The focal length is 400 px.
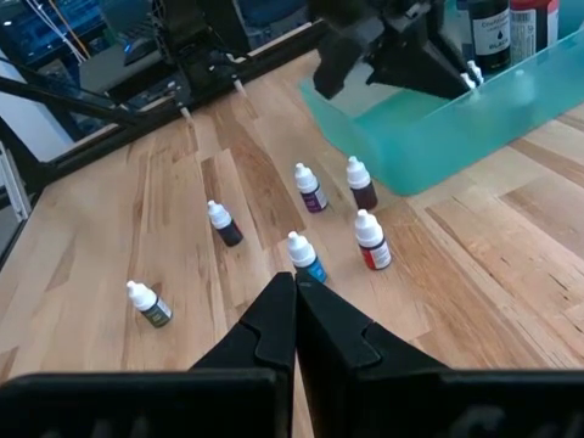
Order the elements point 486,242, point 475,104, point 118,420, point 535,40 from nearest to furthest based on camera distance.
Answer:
point 118,420, point 486,242, point 475,104, point 535,40

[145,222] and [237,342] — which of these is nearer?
[237,342]

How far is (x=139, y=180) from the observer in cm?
56.8

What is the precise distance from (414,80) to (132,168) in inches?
18.16

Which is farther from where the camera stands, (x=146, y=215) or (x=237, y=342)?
(x=146, y=215)

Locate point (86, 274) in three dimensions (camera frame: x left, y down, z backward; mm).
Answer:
(233, 63, -428)

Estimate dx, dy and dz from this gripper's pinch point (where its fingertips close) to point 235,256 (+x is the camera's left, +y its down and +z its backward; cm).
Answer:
(5.4, 1.5, -24.9)

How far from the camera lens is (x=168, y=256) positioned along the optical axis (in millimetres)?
397

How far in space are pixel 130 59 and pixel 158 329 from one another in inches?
32.97

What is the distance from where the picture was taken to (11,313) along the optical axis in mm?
422

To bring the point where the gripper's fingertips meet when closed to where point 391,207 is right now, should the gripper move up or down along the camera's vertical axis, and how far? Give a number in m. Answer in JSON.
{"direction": "up", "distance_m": 0.028}

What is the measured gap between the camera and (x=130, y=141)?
2.361 ft

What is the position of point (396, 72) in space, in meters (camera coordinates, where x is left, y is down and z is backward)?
(-0.083, -0.118, -0.324)

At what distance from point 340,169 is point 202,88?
41.0cm

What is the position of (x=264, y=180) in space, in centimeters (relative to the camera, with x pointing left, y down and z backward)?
(3.1, -4.3, -43.8)

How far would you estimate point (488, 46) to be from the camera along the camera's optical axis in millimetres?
409

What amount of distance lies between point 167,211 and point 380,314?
11.95 inches

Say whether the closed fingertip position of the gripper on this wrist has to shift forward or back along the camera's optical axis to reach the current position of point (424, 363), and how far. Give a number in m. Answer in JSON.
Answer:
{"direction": "back", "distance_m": 0.048}

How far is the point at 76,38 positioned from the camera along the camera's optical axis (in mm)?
3219

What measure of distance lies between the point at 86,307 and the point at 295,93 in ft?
1.349

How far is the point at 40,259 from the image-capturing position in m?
0.497

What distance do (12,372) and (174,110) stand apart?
1.648 feet

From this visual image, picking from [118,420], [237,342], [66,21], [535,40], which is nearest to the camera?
[118,420]

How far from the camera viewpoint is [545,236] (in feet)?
0.860

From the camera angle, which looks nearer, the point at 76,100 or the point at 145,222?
the point at 145,222

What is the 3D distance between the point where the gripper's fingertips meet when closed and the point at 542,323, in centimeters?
17.9

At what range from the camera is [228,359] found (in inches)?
2.34
